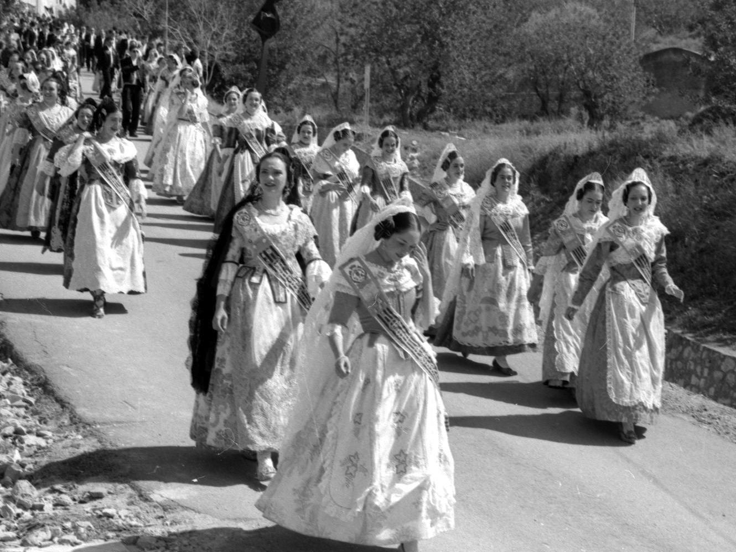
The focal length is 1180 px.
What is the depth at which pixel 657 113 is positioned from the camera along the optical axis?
28.3m

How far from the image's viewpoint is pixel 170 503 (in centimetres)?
659

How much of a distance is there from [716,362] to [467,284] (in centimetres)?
476

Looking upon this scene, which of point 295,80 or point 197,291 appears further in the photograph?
point 295,80

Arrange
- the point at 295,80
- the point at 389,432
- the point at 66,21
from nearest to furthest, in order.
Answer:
1. the point at 389,432
2. the point at 295,80
3. the point at 66,21

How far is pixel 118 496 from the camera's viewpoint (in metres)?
6.64

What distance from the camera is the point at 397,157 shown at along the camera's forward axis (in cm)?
1300

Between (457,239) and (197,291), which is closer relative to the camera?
(197,291)

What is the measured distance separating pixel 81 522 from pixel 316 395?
55.7 inches

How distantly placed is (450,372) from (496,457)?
2488 mm

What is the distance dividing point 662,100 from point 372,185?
17.2 metres

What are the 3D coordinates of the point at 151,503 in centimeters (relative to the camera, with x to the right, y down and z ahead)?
(-120, 127, 657)

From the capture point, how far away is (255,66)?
119 ft

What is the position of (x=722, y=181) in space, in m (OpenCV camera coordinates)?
(5.12, -1.37, 17.12)

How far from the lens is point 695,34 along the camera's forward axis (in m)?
41.5

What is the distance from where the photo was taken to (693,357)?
14.6 metres

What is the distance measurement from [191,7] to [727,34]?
71.7 ft

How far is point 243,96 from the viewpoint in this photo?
15.7 m

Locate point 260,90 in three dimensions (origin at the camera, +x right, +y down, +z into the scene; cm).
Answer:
(-155, -266, 1699)

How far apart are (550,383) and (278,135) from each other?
6274 mm

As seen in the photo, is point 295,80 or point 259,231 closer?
point 259,231

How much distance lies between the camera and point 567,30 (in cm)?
2961

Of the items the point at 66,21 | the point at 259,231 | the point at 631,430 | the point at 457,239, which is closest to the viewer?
the point at 259,231
